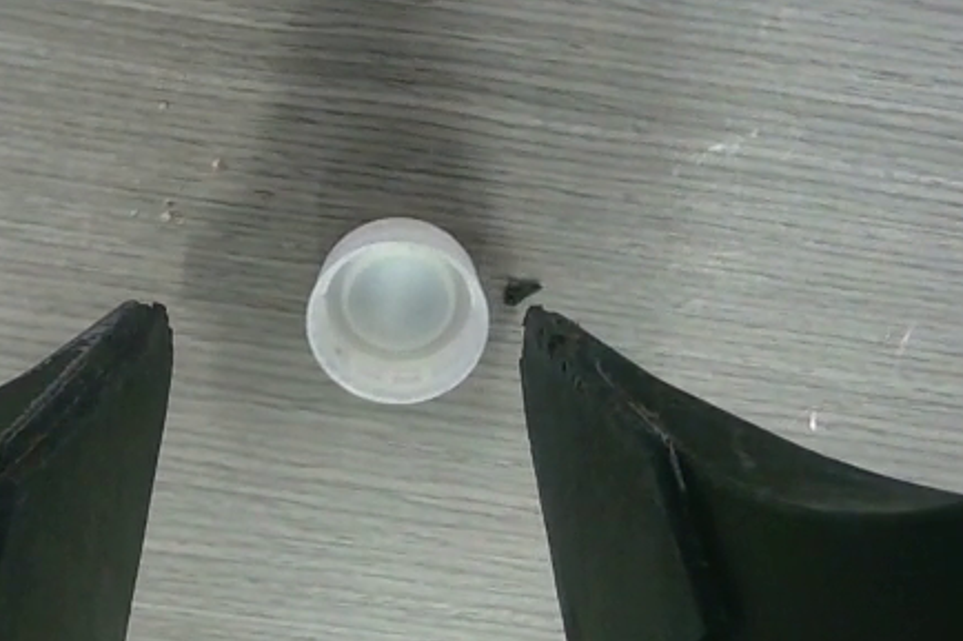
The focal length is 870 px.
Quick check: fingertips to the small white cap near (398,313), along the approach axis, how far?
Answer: 8 mm.
